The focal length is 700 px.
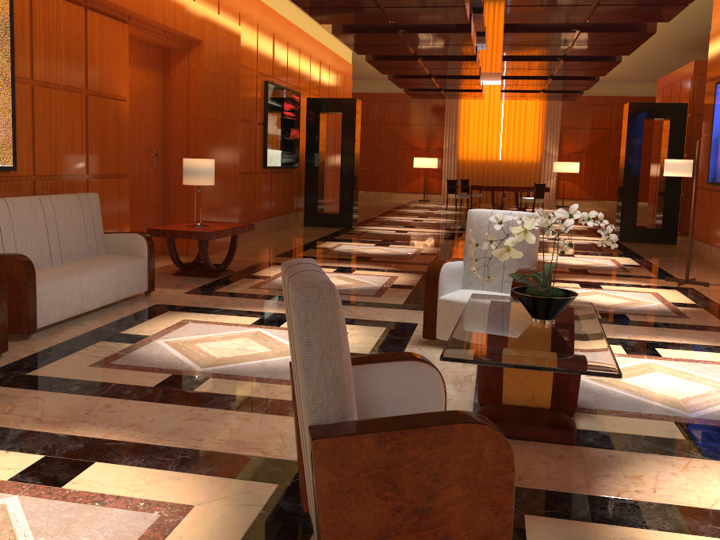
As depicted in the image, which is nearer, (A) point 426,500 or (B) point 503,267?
(A) point 426,500

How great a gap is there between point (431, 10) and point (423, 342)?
18.2 feet

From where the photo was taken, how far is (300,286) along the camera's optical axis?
1904mm

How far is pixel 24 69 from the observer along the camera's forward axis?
5702 millimetres

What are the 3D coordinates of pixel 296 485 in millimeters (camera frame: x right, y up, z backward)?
(-254, -858, -2839)

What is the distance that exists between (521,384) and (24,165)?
4.52m

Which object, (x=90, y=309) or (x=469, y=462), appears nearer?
(x=469, y=462)

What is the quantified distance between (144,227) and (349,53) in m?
10.8

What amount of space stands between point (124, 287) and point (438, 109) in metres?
19.8

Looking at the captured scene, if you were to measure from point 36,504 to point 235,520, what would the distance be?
0.75 m

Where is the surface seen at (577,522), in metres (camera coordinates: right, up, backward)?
(0.80, -0.93, -2.63)

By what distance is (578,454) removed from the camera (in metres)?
3.23

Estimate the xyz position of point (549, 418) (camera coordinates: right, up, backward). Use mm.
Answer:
(918, -718, -3447)

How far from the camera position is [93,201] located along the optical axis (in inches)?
247

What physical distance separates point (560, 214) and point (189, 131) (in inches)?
248

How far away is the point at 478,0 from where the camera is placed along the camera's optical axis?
476 inches

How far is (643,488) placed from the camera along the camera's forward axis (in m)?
2.92

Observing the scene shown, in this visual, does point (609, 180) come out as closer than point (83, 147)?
No

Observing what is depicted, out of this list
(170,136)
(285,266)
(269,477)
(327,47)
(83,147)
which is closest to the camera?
(285,266)

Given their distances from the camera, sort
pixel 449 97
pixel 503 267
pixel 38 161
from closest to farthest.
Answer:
pixel 503 267 → pixel 38 161 → pixel 449 97

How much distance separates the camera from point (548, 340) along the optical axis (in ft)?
10.8

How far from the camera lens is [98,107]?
6798 mm

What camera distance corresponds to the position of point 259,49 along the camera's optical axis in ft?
36.6
